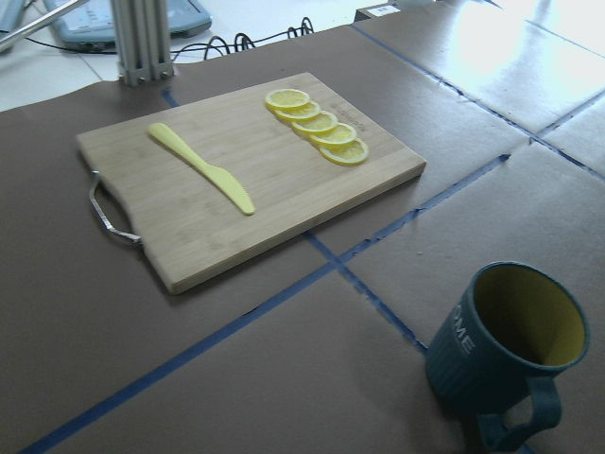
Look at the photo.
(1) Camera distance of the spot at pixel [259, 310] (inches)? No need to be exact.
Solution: 15 in
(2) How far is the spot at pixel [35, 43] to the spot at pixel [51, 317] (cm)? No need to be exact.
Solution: 71 cm
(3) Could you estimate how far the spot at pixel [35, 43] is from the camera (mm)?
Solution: 835 mm
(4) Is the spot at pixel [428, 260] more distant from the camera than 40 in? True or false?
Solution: False
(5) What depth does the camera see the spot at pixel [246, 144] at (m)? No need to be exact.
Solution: 0.51 m
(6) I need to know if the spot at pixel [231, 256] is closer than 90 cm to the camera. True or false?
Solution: True
